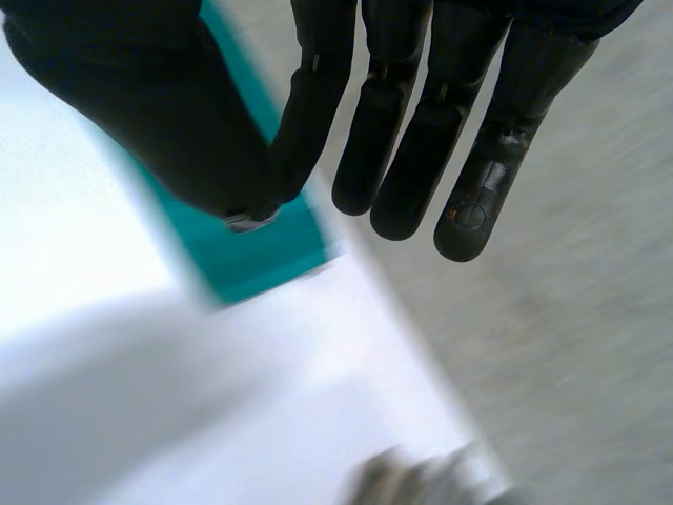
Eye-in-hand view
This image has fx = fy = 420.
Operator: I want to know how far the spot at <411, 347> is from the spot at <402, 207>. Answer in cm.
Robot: 48.4cm
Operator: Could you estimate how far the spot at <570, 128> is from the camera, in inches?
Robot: 19.4in
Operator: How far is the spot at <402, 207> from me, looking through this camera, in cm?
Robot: 12.9cm
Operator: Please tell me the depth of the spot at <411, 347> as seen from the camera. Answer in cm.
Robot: 58.1cm
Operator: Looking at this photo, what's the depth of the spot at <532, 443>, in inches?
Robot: 21.5in
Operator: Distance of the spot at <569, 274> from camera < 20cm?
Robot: No
